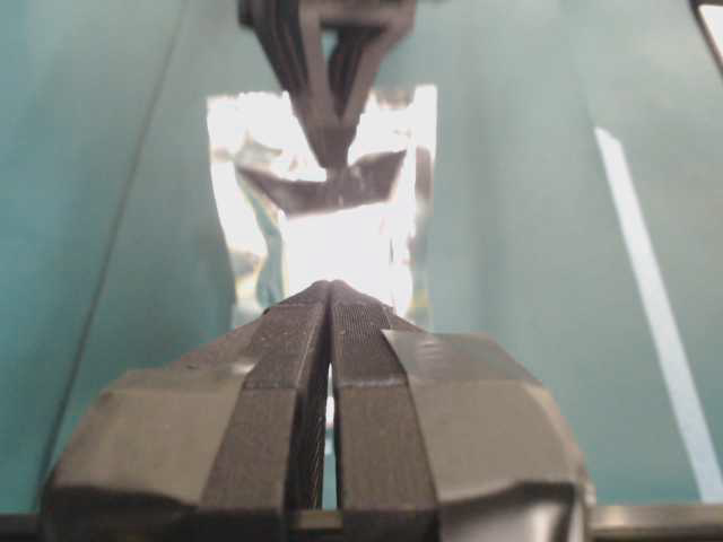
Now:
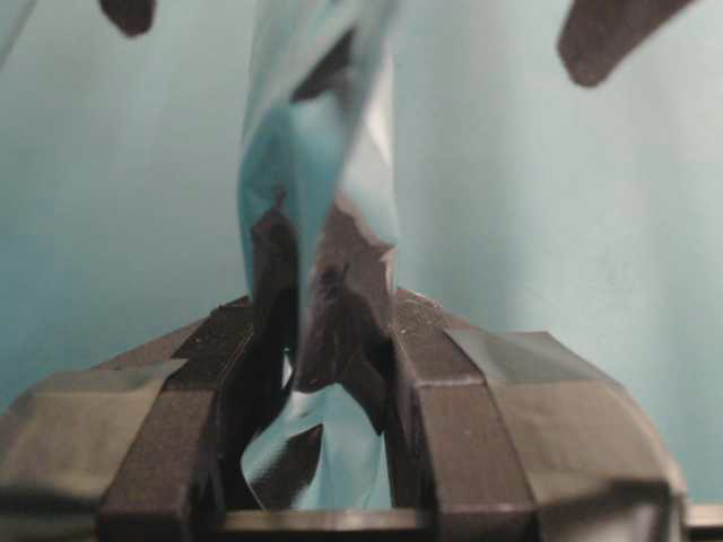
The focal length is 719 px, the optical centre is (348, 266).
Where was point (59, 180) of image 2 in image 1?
[192, 260]
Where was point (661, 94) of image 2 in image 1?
[477, 196]
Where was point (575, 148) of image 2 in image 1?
[430, 228]
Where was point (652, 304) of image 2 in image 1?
[457, 297]
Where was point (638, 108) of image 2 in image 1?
[464, 205]
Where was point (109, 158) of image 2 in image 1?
[212, 248]
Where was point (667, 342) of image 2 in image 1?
[461, 313]
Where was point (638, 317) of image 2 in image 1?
[450, 303]
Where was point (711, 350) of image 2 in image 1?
[481, 315]
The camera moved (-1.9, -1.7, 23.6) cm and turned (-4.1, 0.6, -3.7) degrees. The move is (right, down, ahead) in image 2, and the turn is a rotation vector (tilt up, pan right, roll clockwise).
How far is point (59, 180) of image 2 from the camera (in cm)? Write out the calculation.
In image 1: (192, 260)
Lens distortion: small
Without the rotation = (192, 260) rotated by (4.1, -0.6, 3.7) degrees = (186, 198)
Disparity in x = 186 - 59 = 127 px
Pixels from centre = 186 - 348 = -162 px
Depth = (focal length · move right - pixels from centre · move ahead) / disparity = (719 · (-1.9) - (-162) · 23.6) / 127 = (-1366.1 - (-3823.2)) / 127 = 2457.1 / 127 = 19.3 cm
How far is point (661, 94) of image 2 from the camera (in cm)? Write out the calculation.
In image 1: (477, 196)
Lens distortion: small
Without the rotation = (477, 196) rotated by (4.1, -0.6, 3.7) degrees = (476, 152)
Disparity in x = 476 - 661 = -185 px
Pixels from centre = 476 - 348 = 128 px
Depth = (focal length · move right - pixels from centre · move ahead) / disparity = (719 · (-1.9) - 128 · 23.6) / (-185) = (-1366.1 - 3020.8) / (-185) = -4386.9 / (-185) = 23.7 cm
